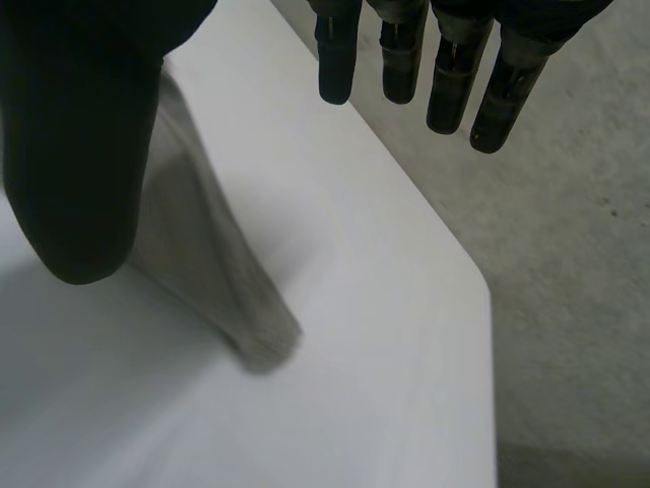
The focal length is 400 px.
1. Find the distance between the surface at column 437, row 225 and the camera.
63.7 cm
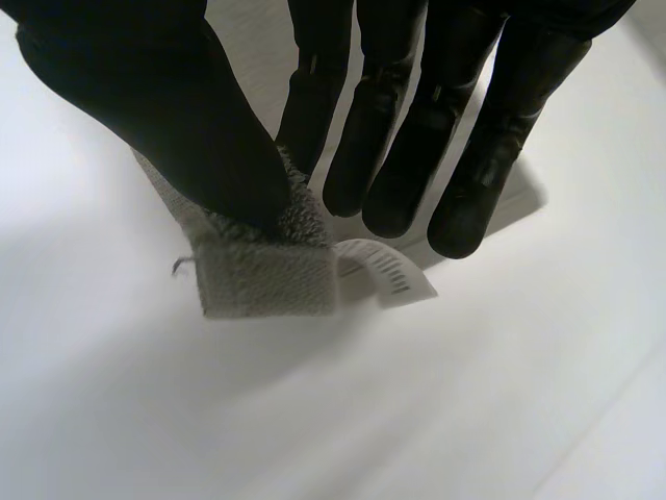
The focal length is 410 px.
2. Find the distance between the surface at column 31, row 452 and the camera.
21.2 cm
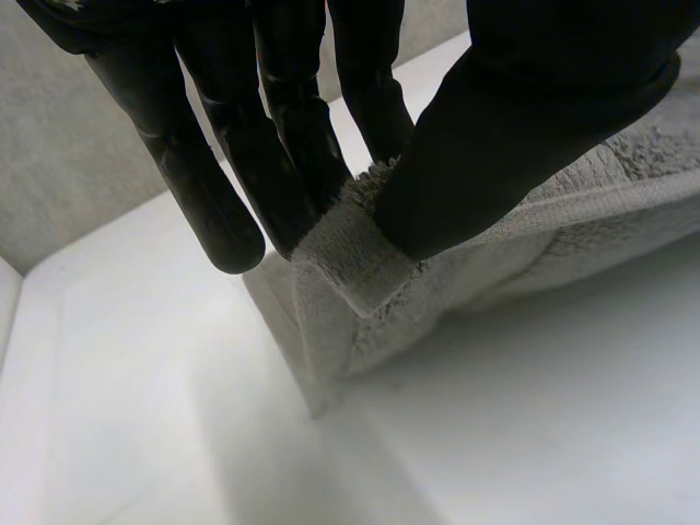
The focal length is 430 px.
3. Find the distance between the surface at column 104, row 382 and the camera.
39.9 cm
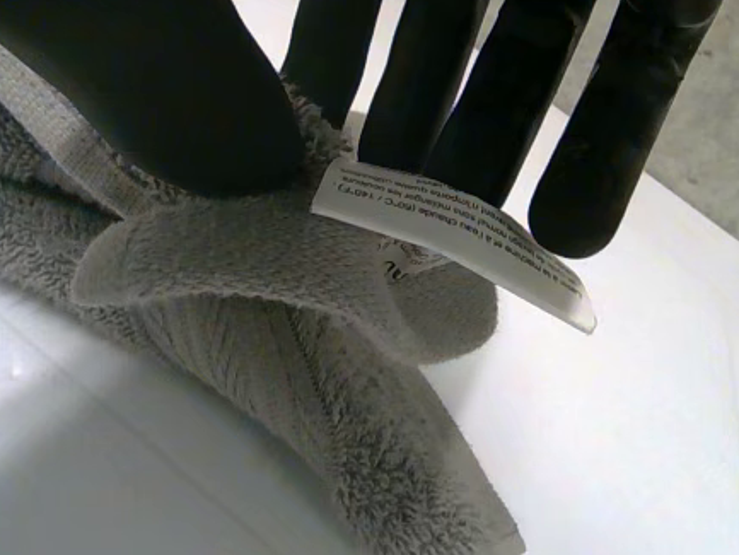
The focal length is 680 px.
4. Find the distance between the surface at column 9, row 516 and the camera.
12.3 cm
